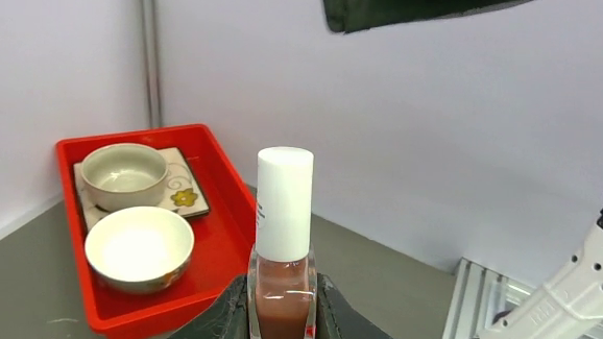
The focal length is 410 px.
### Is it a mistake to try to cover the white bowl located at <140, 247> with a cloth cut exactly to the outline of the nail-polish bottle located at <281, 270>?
yes

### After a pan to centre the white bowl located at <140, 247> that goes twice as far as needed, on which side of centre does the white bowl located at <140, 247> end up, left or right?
right

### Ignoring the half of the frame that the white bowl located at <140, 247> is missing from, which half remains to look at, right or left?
left

